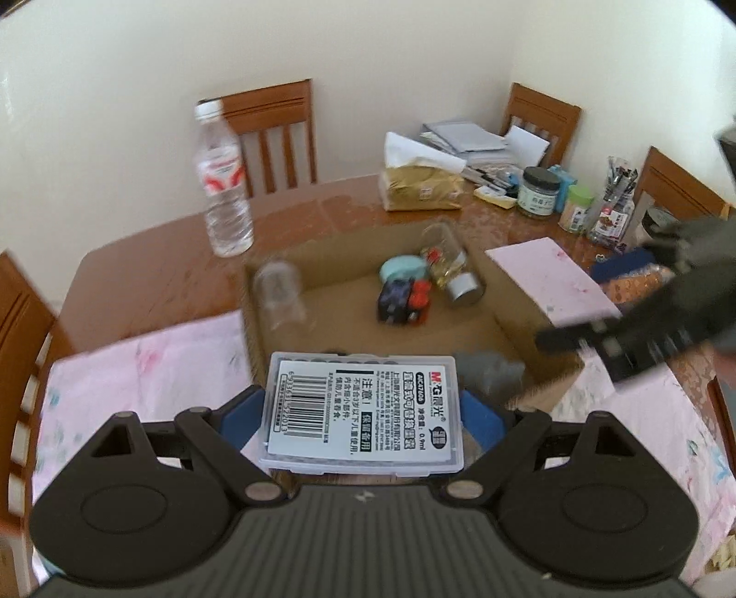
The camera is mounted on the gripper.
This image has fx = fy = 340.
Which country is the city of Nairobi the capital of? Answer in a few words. Kenya
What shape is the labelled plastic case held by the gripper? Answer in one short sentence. It is a flat rectangle with rounded corners.
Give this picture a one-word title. Gripping
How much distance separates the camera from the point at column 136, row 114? 83.3 centimetres
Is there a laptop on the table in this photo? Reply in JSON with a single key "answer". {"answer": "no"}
